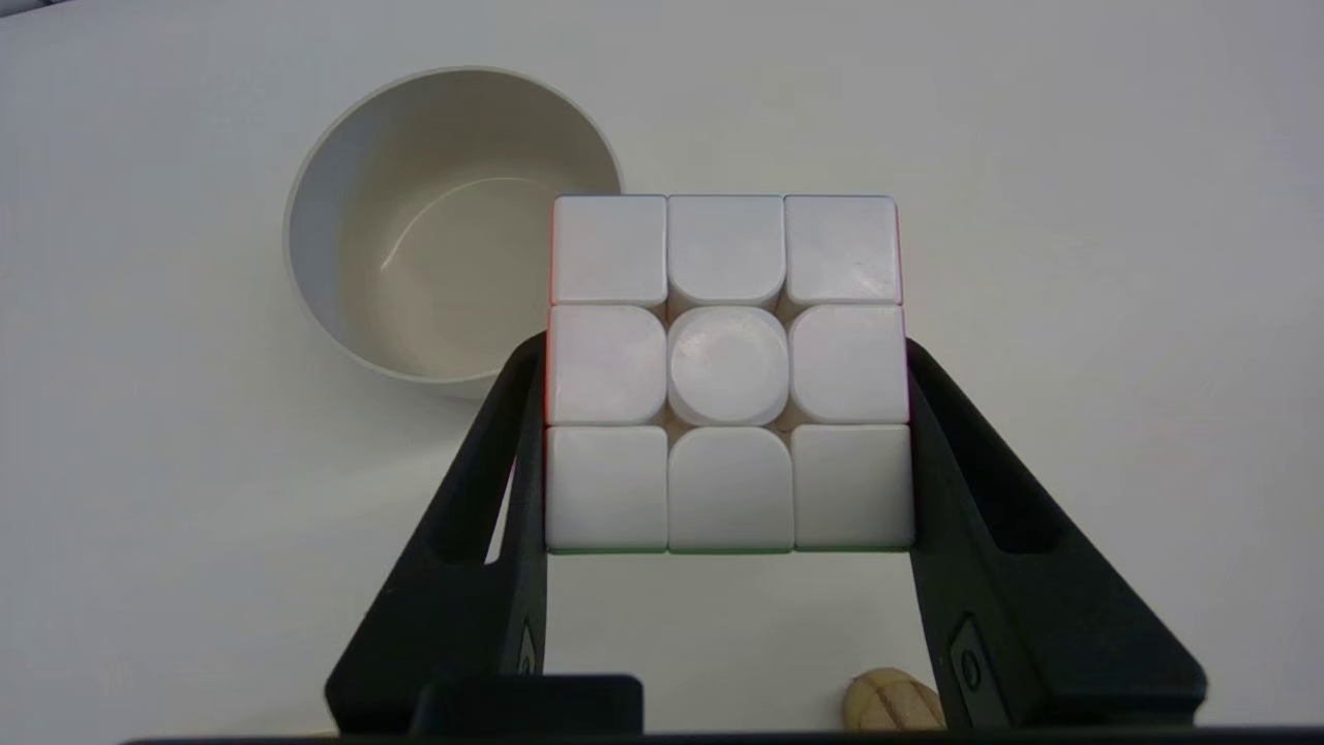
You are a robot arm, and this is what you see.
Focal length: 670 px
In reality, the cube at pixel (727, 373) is 2.0 centimeters wide.
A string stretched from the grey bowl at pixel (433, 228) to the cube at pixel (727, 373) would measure 21.0 centimeters.
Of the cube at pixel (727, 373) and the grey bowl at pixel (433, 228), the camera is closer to the cube.
